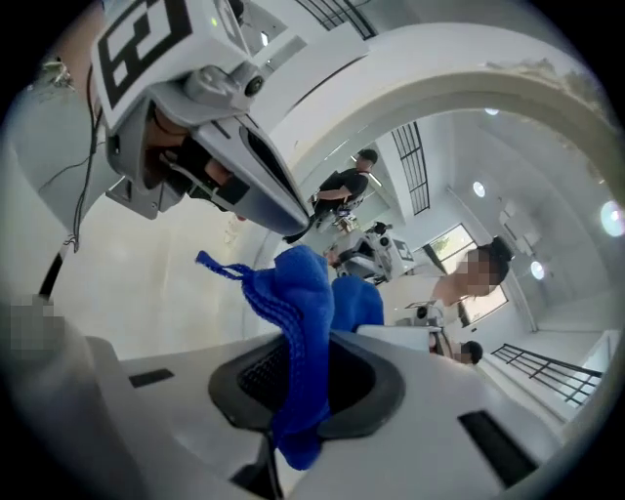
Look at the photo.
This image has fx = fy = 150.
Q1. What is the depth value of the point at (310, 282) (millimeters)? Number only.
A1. 95

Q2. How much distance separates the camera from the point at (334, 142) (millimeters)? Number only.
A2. 206

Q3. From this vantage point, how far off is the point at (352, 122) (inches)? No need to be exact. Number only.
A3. 7

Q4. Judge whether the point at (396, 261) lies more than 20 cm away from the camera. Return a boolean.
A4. true

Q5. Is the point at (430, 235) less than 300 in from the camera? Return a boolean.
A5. true

